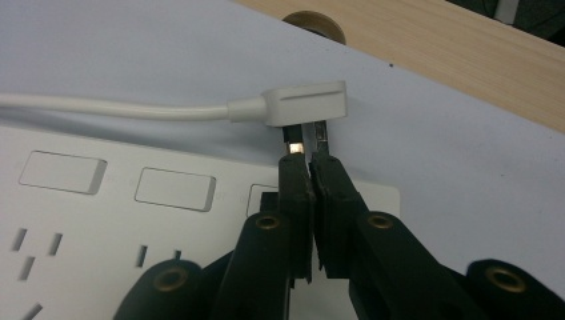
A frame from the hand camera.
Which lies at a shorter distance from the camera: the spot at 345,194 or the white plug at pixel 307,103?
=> It's the spot at 345,194.
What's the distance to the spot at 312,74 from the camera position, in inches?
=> That's 6.5in.
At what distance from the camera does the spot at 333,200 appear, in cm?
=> Roughly 7.3cm.
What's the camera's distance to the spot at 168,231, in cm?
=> Depth: 10.9cm.
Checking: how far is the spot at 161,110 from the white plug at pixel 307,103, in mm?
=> 63mm
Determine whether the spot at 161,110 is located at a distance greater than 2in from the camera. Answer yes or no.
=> yes
